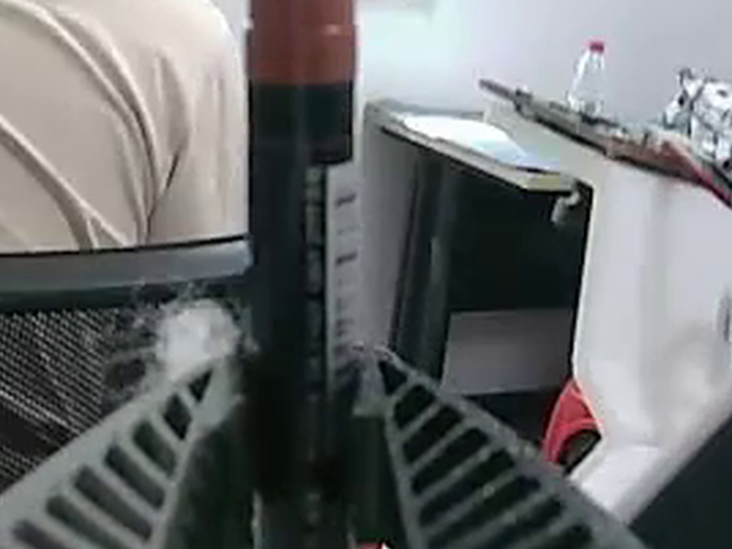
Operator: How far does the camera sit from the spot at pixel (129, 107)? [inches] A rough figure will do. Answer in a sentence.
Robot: The camera is separated from the spot at pixel (129, 107) by 29 in.
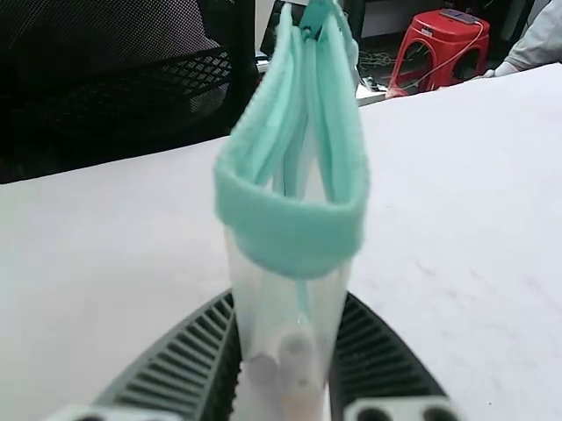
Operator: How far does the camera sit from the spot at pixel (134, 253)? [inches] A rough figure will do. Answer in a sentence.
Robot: The camera is separated from the spot at pixel (134, 253) by 12 in.
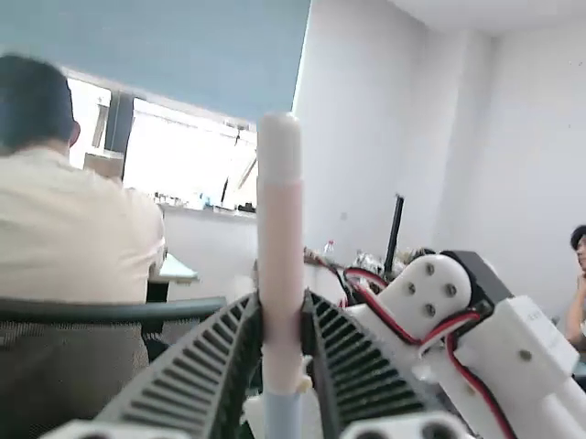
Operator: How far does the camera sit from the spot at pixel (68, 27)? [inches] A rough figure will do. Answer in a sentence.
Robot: The camera is separated from the spot at pixel (68, 27) by 79 in.
